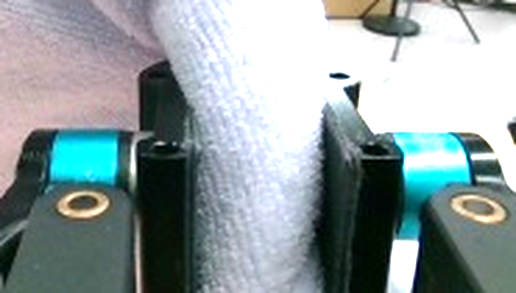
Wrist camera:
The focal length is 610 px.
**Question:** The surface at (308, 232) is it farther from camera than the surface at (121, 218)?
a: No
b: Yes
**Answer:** b: Yes

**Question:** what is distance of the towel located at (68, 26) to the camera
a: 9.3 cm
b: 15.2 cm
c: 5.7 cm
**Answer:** a: 9.3 cm

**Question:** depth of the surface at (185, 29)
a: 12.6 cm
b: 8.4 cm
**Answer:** b: 8.4 cm

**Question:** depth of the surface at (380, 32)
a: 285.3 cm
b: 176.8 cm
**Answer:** a: 285.3 cm

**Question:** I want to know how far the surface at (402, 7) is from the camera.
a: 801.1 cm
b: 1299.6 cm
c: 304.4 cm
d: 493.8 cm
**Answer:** c: 304.4 cm

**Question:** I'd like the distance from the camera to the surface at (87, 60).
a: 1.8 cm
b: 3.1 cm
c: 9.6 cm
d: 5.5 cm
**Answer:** c: 9.6 cm

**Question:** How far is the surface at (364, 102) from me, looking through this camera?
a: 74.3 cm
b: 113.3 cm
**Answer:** a: 74.3 cm

